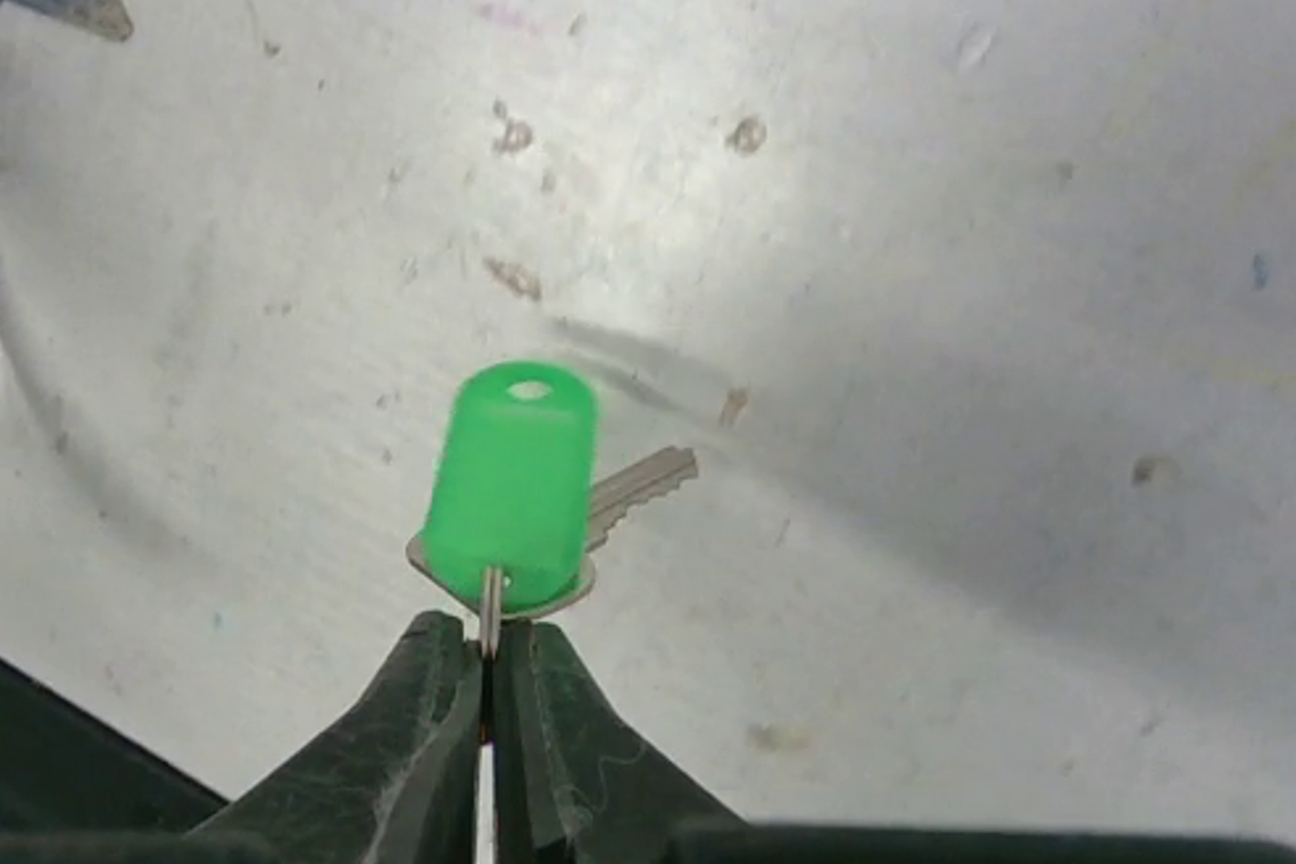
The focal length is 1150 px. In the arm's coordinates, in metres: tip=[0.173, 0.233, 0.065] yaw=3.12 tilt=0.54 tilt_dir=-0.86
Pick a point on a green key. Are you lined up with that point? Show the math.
Green key: pixel (504, 522)
Going straight down, the gripper lands at: (619, 450)
Gap right in the image ~ 0.001 m
Gap up in the image ~ 0.014 m (measured in the arm's xy plane; from this camera angle, the point appears below the landing spot)
Image right, in the arm's axes = (cos(yaw), sin(yaw)) = (cos(3.12), sin(3.12)) = (-1.000, 0.022)
Image up, in the arm's axes = (-sin(yaw), cos(yaw)) = (-0.022, -1.000)
Move = gap right * image right + gap up * image up = 0.001 * (-1.000, 0.022) + 0.014 * (-0.022, -1.000) = (-0.001, -0.014) m
New position = tip + move = (0.173, 0.233) + (-0.001, -0.014) = (0.172, 0.219) m
Distance to move = sqrt((-0.001)**2 + (-0.014)**2) = 0.014 m
Lined up (within 0.02 m)? 0.014 < 0.02, so yes
